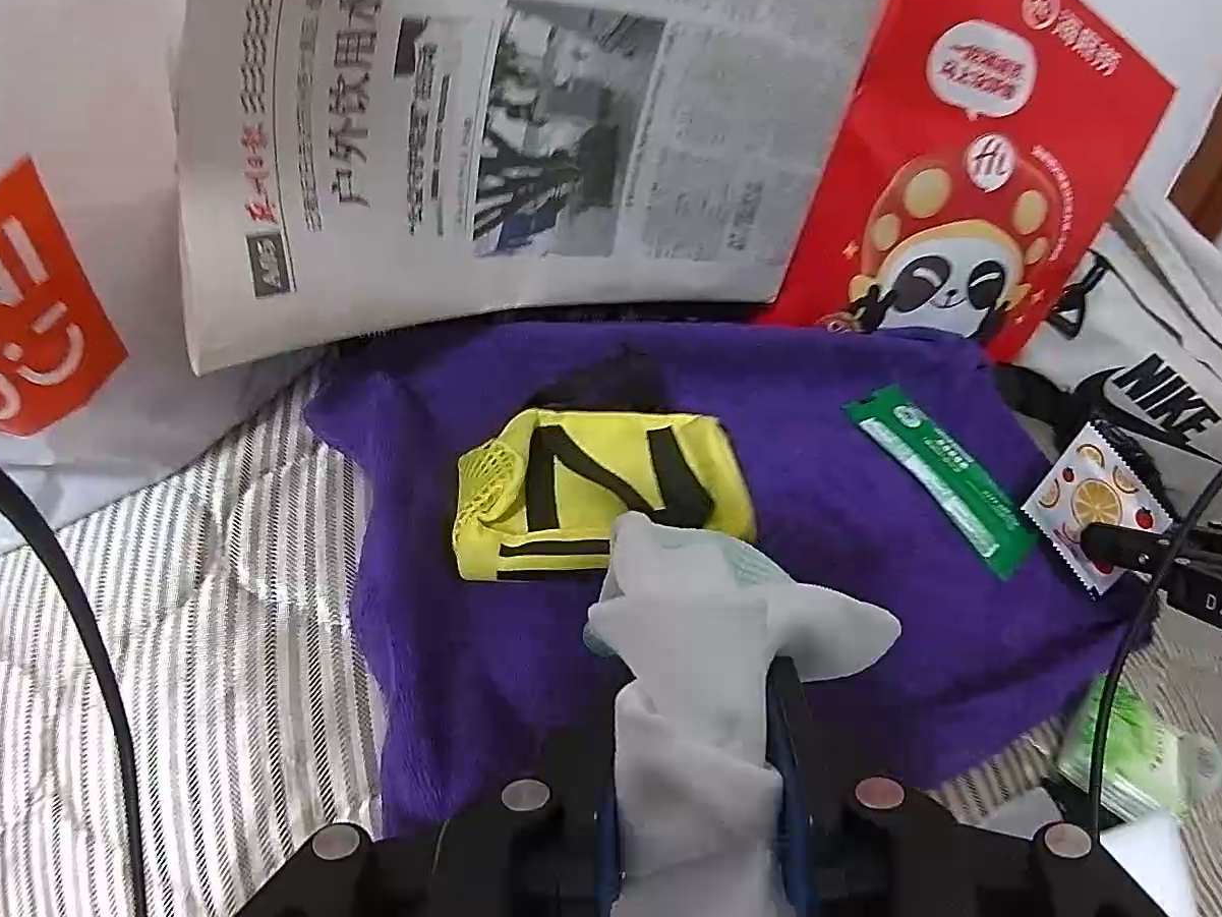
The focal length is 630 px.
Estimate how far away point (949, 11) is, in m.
0.196
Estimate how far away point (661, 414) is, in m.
0.252
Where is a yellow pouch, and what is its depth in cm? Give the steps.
Location: (546, 486)
Edge pixels: (457, 499), (740, 473)
Span in the image = sqrt((740 - 457)^2 + (499 - 473)^2) = 284 px
Real span ≈ 10.1 cm
Depth = focal length * real span / span in the image = 630 * 10.1 / 284 = 22.4 cm
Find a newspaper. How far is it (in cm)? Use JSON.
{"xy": [473, 73], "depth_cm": 16.8}
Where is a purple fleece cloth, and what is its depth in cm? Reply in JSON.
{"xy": [479, 666], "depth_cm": 18.0}
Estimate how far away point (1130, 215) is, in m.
0.318
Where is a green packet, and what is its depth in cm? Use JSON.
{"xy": [965, 492], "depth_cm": 31.4}
